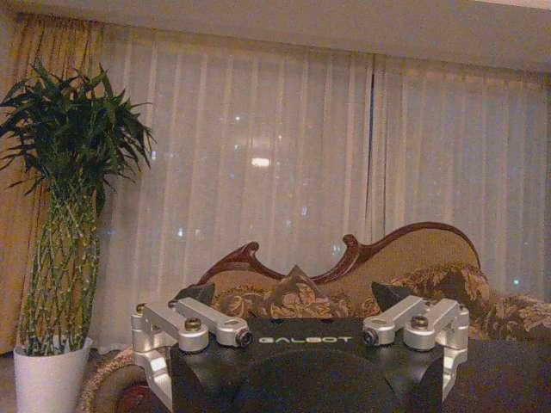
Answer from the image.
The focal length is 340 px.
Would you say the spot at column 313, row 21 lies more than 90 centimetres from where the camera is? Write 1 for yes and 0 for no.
1

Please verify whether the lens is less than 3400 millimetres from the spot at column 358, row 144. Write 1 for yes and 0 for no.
1

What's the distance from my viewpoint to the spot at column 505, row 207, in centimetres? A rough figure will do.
275 centimetres.

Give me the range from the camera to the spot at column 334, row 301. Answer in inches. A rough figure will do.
69 inches.

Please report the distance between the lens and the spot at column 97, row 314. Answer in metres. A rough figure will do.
2.41 metres.

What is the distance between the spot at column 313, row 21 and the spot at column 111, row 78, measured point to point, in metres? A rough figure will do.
1.50 metres.

